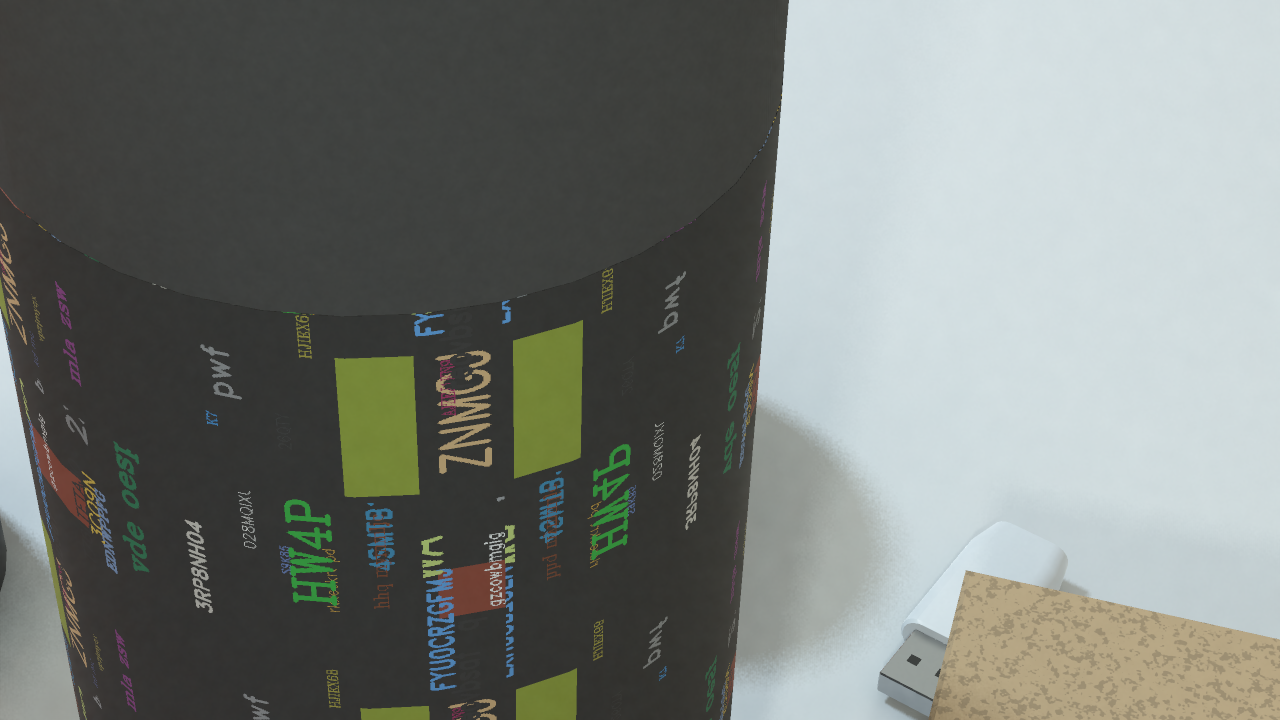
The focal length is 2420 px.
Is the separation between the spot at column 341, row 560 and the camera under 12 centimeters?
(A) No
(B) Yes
(A)
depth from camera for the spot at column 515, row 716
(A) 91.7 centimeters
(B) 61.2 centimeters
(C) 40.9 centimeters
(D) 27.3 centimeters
(D)
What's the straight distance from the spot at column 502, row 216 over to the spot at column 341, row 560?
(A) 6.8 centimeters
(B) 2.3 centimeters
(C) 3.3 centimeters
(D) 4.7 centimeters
(D)
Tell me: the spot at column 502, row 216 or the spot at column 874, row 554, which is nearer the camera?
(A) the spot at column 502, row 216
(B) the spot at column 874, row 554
(A)
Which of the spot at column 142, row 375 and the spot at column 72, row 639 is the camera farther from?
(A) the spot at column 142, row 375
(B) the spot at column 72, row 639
(B)
